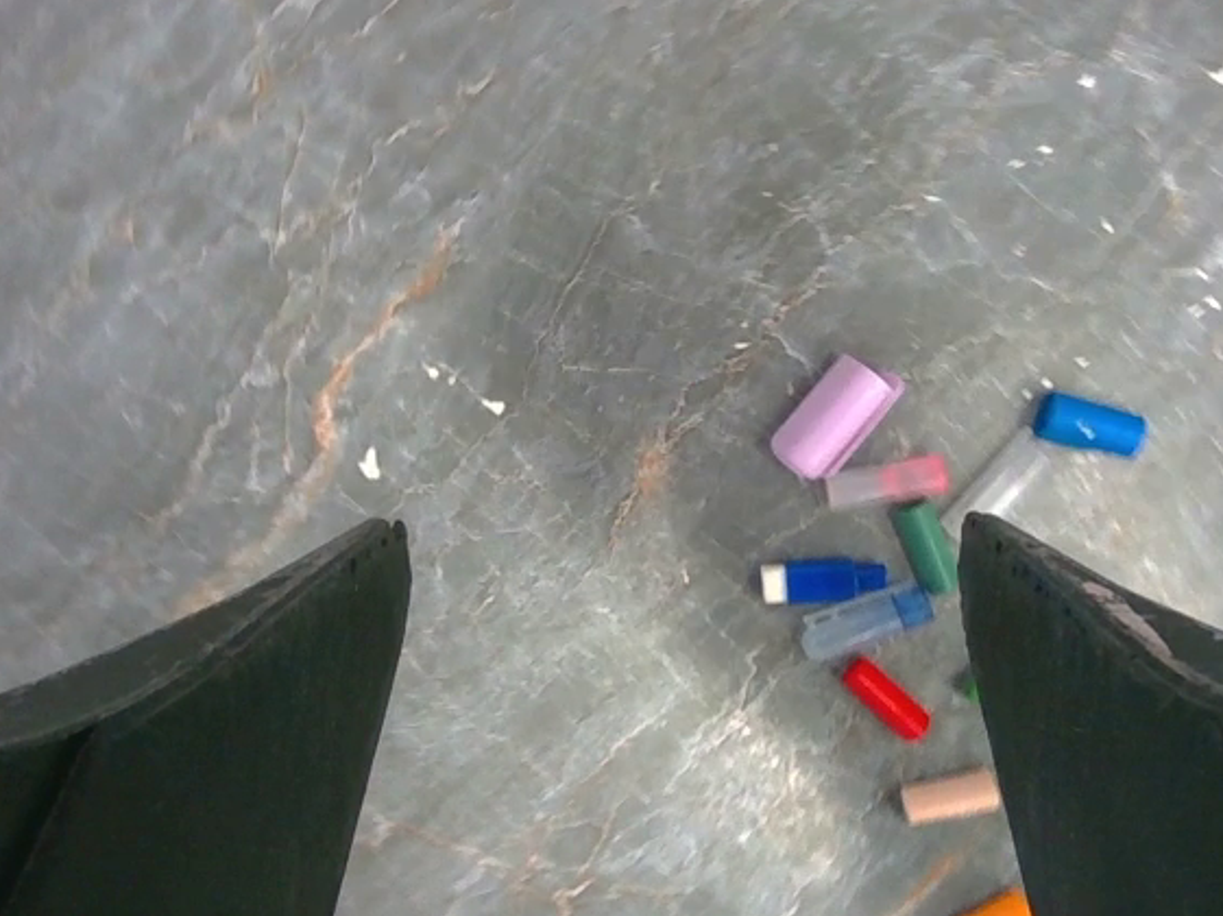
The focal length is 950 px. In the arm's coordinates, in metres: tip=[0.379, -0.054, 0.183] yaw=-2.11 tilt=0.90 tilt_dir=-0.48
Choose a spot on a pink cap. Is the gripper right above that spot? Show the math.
Pink cap: pixel (842, 411)
Going straight down, the gripper lands at: (721, 481)
Offset right in the picture ≈ 0.039 m
Offset up in the picture ≈ 0.023 m
Picture right, in the arm's axes = (cos(yaw), sin(yaw)) = (cos(-2.11), sin(-2.11)) = (-0.513, -0.858)
Picture up, in the arm's axes = (-sin(yaw), cos(yaw)) = (0.858, -0.513)
Move = offset right * picture right + offset up * picture up = 0.039 * (-0.513, -0.858) + 0.023 * (0.858, -0.513) = (0.000, -0.045) m
Target = tip + move = (0.379, -0.054) + (0.000, -0.045) = (0.379, -0.099) m
Distance to move = sqrt(0.000^2 + (-0.045)^2) = 0.045 m
Lined up (within 0.02 m)? 0.045 >= 0.02, so no
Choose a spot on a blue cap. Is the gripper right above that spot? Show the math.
Blue cap: pixel (1084, 426)
Going straight down, the gripper lands at: (721, 481)
Offset right in the picture ≈ 0.117 m
Offset up in the picture ≈ 0.018 m
Picture right, in the arm's axes = (cos(yaw), sin(yaw)) = (cos(-2.11), sin(-2.11)) = (-0.513, -0.858)
Picture up, in the arm's axes = (-sin(yaw), cos(yaw)) = (0.858, -0.513)
Move = offset right * picture right + offset up * picture up = 0.117 * (-0.513, -0.858) + 0.018 * (0.858, -0.513) = (-0.045, -0.110) m
Target = tip + move = (0.379, -0.054) + (-0.045, -0.110) = (0.334, -0.164) m
Distance to move = sqrt((-0.045)^2 + (-0.110)^2) = 0.119 m
Lined up (within 0.02 m)? 0.119 >= 0.02, so no
